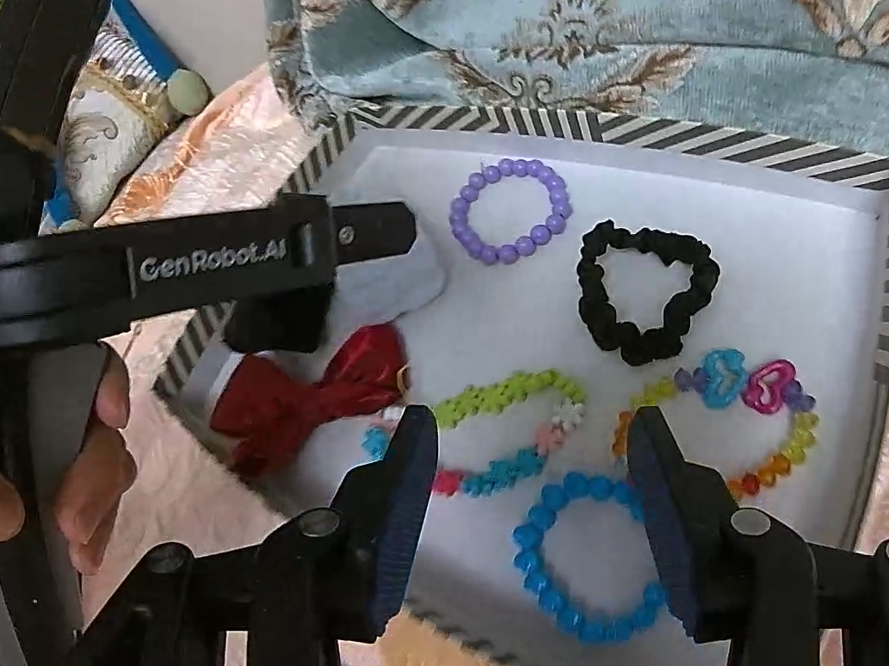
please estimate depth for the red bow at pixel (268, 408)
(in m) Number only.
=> 0.228
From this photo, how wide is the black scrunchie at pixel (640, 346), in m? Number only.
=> 0.053
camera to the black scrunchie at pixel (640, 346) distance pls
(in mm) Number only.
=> 208
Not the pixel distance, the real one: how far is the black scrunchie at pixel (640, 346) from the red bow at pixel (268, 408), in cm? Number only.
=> 17.3
